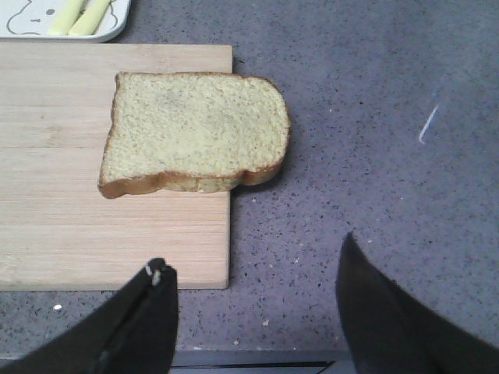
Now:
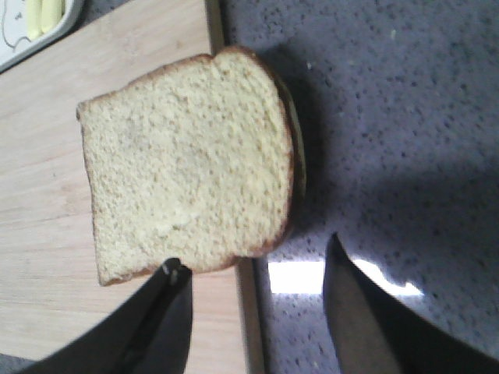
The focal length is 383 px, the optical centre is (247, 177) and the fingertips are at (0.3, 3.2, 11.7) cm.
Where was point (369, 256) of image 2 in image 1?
[312, 203]
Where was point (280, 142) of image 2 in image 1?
[283, 122]
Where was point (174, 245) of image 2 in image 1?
[194, 161]
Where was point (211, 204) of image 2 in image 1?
[232, 142]
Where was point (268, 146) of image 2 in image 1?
[275, 122]
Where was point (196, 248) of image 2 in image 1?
[214, 164]
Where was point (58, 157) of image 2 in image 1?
[53, 106]
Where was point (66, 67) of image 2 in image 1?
[93, 57]
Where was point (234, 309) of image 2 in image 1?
[223, 217]
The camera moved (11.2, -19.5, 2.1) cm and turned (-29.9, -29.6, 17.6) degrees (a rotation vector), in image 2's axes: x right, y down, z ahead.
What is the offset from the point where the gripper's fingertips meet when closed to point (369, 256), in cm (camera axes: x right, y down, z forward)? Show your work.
Same point in image 1: (312, 203)
Lens distortion: small
Corrected for the turn = (312, 203) rotated by (29.9, 29.6, -17.6) degrees = (560, -112)
Parallax in y = -112 - 256 = -368 px
Pixels from centre = -112 - 177 = -289 px
Depth = (focal length * move down - pixels from centre * move ahead) / parallax = (383 * (-19.5) - (-289) * 2.1) / (-368) = (-7468.5 - (-606.9)) / (-368) = -6861.6 / (-368) = 18.6 cm
Right of the camera = (x - centre x) * depth / focal length = (369 - 247) * 18.6 / 383 = 5.9 cm
Down from the camera = (y - centre y) * depth / focal length = (256 - 177) * 18.6 / 383 = 3.8 cm
Offset = (right, down, depth) - fingertips = (5.9, 3.8, 18.6) - (0.3, 3.2, 11.7) = (5.6, 0.6, 6.9) cm
Would closing now pinch that exact spot? no
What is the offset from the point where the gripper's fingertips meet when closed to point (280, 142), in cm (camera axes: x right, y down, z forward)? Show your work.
Same point in image 1: (283, 122)
Lens distortion: small
Corrected for the turn = (283, 122) rotated by (29.9, 29.6, -17.6) degrees = (492, -230)
Parallax in y = -230 - 142 = -372 px
Pixels from centre = -230 - 177 = -407 px
Depth = (focal length * move down - pixels from centre * move ahead) / parallax = (383 * (-19.5) - (-407) * 2.1) / (-372) = (-7468.5 - (-854.7)) / (-372) = -6613.8 / (-372) = 17.8 cm
Right of the camera = (x - centre x) * depth / focal length = (280 - 247) * 17.8 / 383 = 1.5 cm
Down from the camera = (y - centre y) * depth / focal length = (142 - 177) * 17.8 / 383 = -1.6 cm
Offset = (right, down, depth) - fingertips = (1.5, -1.6, 17.8) - (0.3, 3.2, 11.7) = (1.2, -4.8, 6.1) cm
Would closing now pinch that exact spot? no
